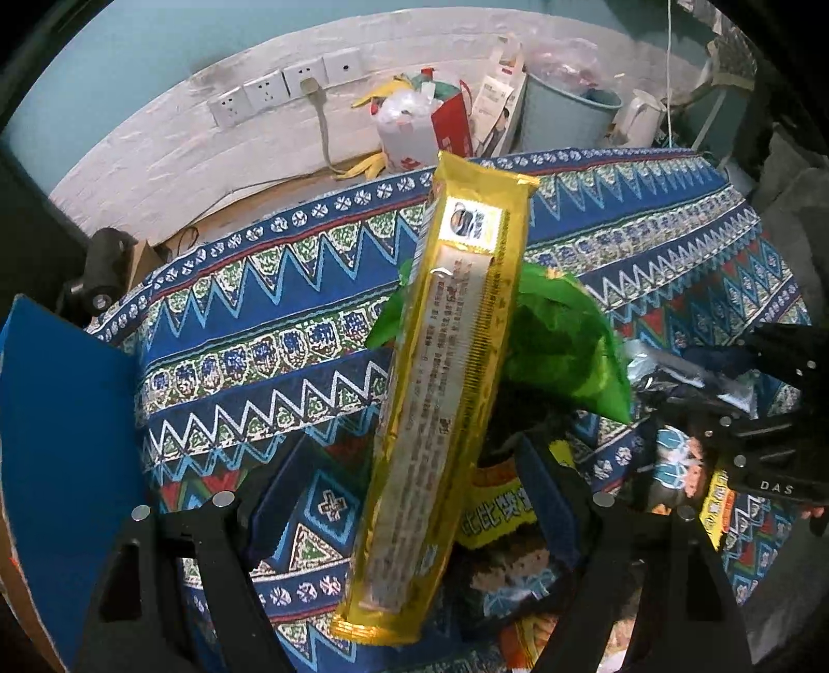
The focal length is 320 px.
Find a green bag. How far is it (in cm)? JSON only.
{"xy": [564, 352], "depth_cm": 12.6}
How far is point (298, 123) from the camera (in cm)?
54.8
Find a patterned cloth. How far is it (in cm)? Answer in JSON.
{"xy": [270, 332], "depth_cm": 16.5}
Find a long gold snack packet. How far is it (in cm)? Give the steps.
Location: (445, 394)
Edges: (387, 394), (489, 418)
Size in the image = sqrt((489 - 387)^2 + (418 - 394)^2) = 105 px
True size ≈ 3.2 cm
Distance = focal length * true size / size in the image = 320 * 3.2 / 105 = 9.8 cm
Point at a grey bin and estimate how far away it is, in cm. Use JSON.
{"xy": [564, 114], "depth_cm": 47.8}
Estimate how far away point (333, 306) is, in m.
0.17
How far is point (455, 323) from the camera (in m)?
0.09
